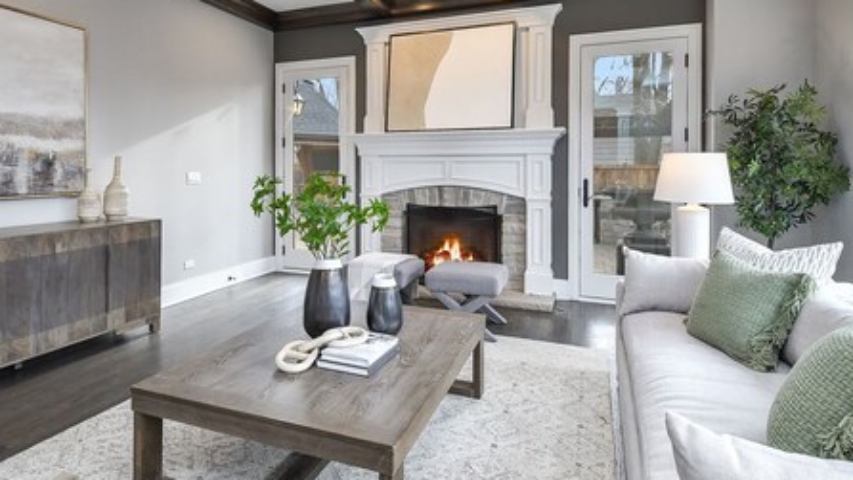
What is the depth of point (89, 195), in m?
3.719
